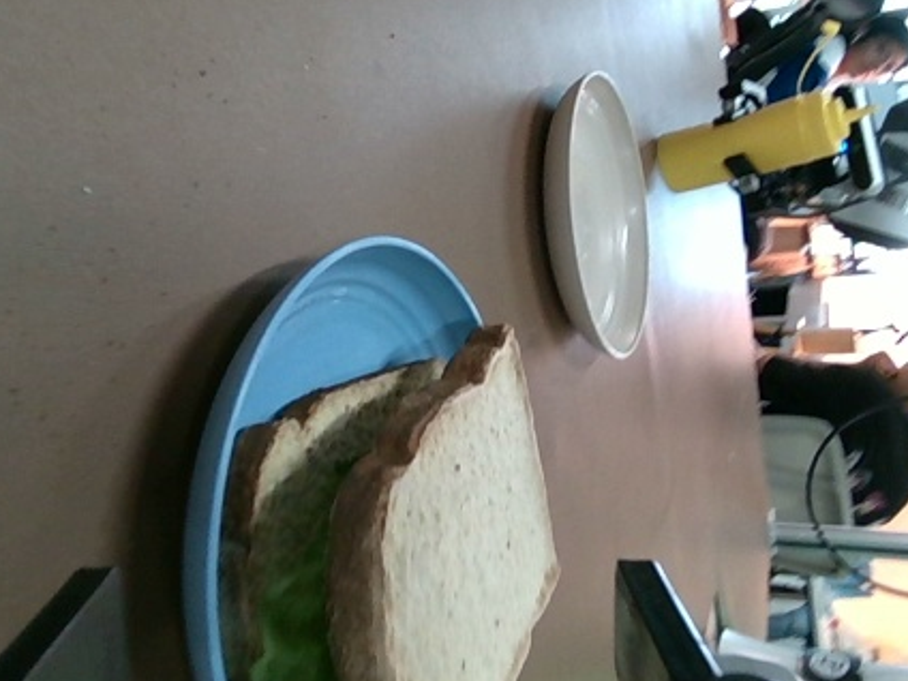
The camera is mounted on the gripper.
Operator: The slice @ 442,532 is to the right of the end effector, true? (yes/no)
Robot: yes
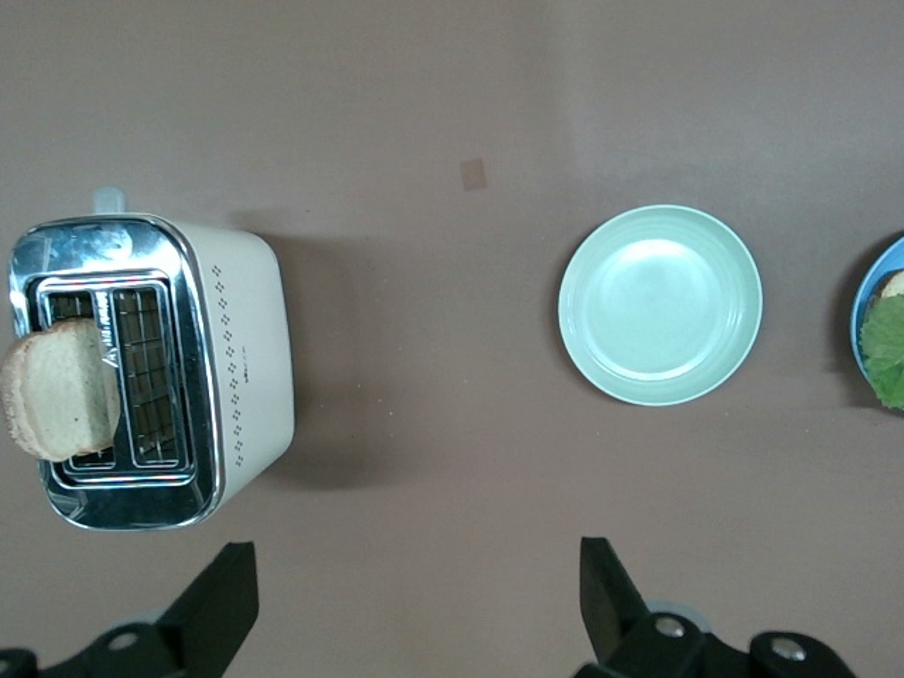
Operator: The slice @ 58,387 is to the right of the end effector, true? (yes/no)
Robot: no
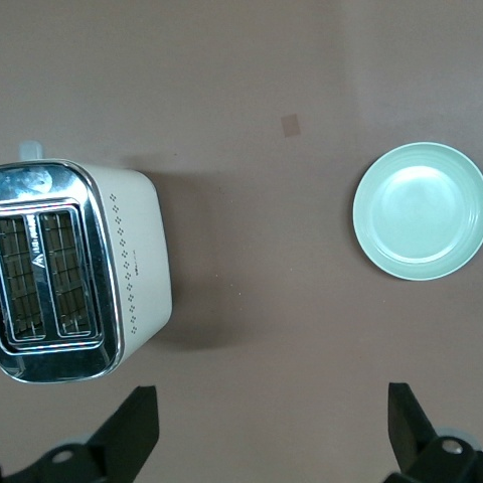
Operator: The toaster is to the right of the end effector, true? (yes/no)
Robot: no
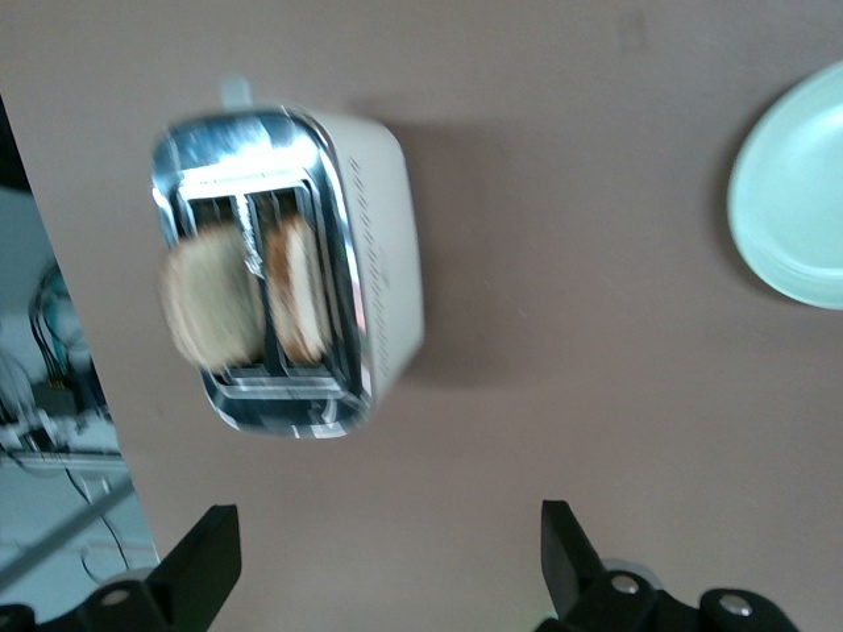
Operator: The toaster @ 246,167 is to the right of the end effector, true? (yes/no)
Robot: no
